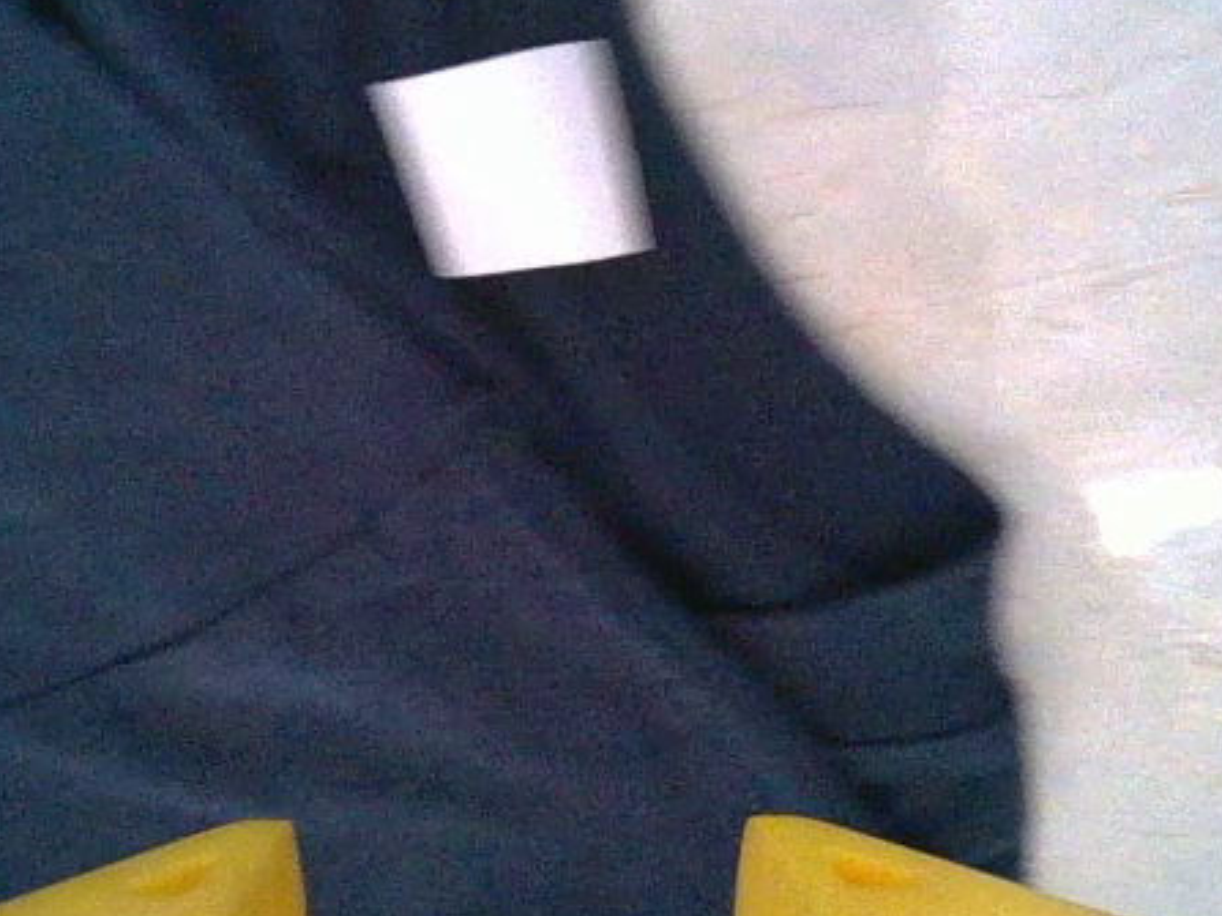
Input: Given that the white label at (515, 154) won't move, must the navy cloth at (102, 509) go left or right to reach it? Format: JSON
Output: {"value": "right"}
Input: Is the white label at (515, 154) narrow enough to fit between gripper fingers that open to 5 centimeters? Format: JSON
Output: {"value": true}
Input: Tell me whether the white label at (515, 154) needs to go down or up in the image to reach the navy cloth at (102, 509). Format: JSON
Output: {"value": "down"}
